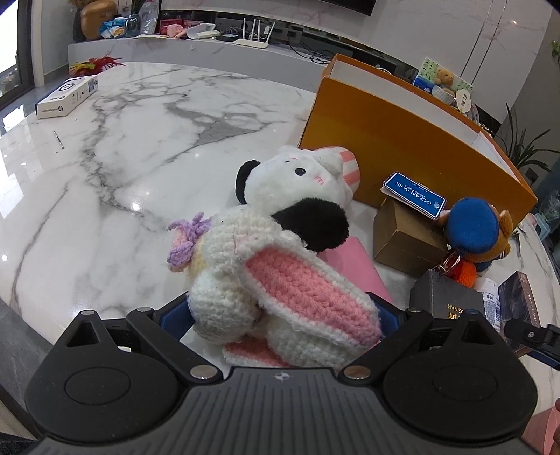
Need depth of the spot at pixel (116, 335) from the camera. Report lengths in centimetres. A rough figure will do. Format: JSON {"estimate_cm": 8}
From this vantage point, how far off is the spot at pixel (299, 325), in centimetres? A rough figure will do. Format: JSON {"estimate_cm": 10}
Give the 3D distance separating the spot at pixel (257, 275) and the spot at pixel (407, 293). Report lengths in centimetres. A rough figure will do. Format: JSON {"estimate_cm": 16}
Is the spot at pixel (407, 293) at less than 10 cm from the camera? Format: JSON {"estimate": false}
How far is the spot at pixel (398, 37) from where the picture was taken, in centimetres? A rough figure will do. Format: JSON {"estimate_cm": 113}
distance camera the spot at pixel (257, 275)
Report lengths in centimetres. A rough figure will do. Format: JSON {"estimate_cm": 10}
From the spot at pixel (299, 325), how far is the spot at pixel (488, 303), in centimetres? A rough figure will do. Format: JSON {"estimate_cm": 20}
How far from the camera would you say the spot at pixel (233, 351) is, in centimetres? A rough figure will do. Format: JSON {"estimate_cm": 12}
